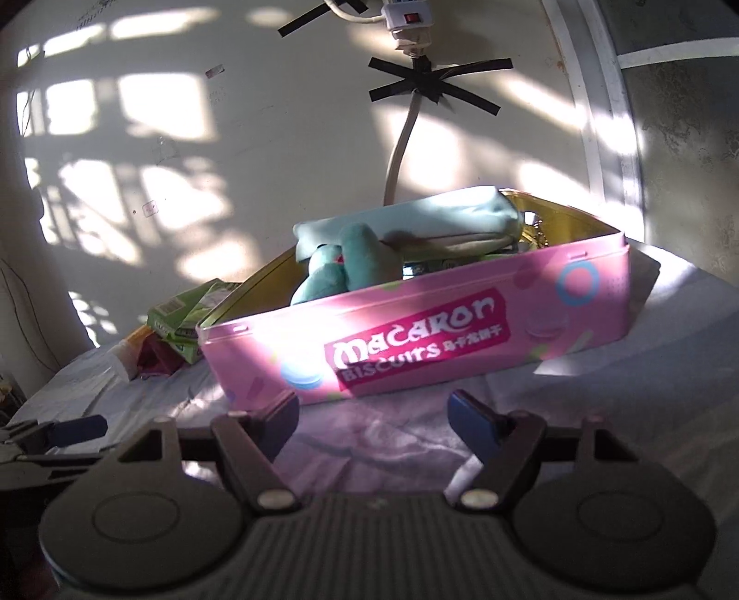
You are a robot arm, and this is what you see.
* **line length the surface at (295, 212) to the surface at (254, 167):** 9.9 cm
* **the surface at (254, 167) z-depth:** 46.8 cm
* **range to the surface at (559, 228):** 28.8 cm
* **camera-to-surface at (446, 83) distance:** 41.5 cm
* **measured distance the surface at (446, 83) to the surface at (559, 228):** 29.8 cm
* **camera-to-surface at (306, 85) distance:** 41.6 cm
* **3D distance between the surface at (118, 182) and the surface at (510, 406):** 67.5 cm
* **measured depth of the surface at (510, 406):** 17.3 cm
